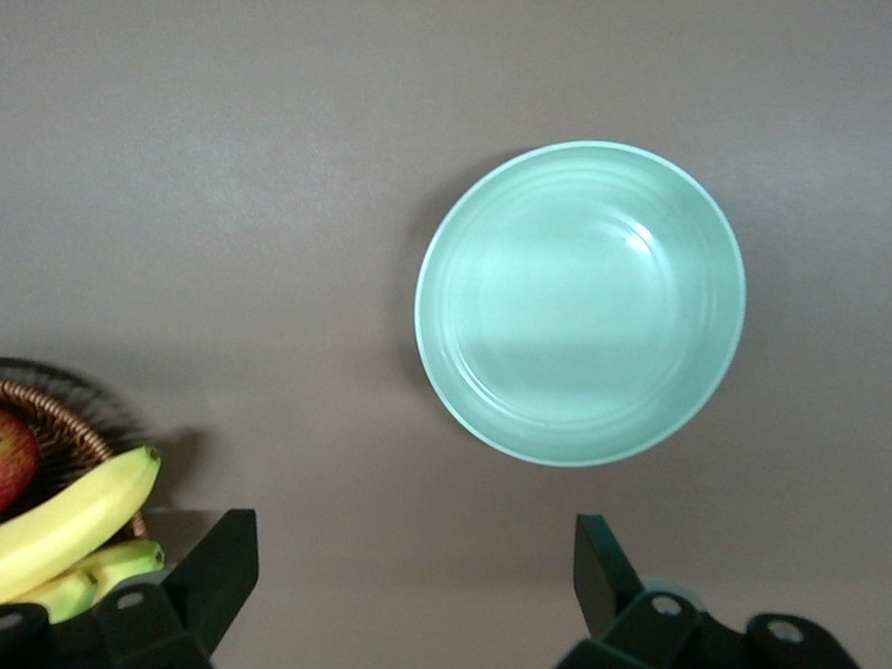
The displacement from the fingertips to the glossy round plate at pixel (580,298) in the end-effector frame is 93 millimeters right, 73 millimeters up and 188 millimeters forward.
